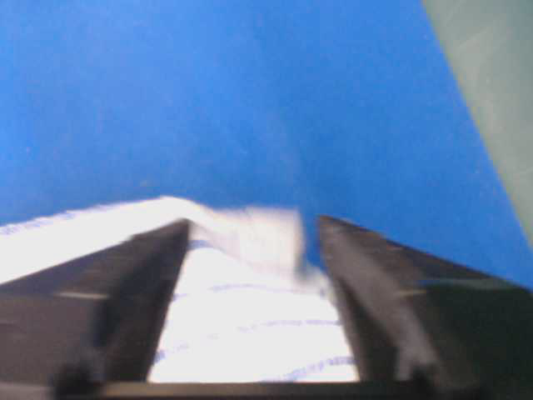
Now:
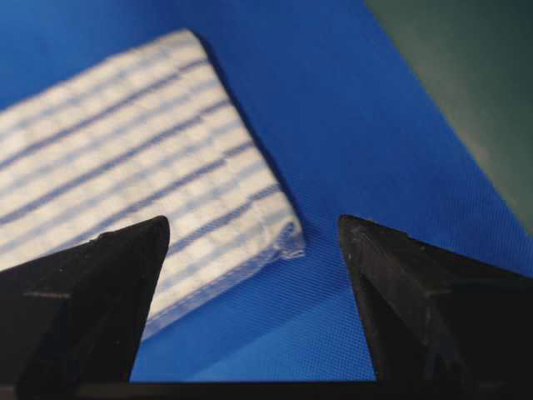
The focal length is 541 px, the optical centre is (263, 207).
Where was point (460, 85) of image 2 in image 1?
out of view
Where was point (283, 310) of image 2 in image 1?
out of view
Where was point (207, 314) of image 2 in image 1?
out of view
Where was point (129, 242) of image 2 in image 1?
on the gripper
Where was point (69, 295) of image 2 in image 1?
on the gripper
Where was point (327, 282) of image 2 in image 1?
out of view
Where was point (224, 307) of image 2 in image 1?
out of view
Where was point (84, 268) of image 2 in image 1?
on the gripper
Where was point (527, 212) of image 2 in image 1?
out of view
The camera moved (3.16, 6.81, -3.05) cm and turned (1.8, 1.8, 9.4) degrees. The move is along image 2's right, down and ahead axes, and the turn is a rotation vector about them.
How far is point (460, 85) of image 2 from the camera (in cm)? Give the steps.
Same point in image 1: out of view, so can't triangulate
Depth by eye ≈ 28.9 cm
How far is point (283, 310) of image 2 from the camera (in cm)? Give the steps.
Same point in image 1: out of view, so can't triangulate
Depth by eye ≈ 24.7 cm
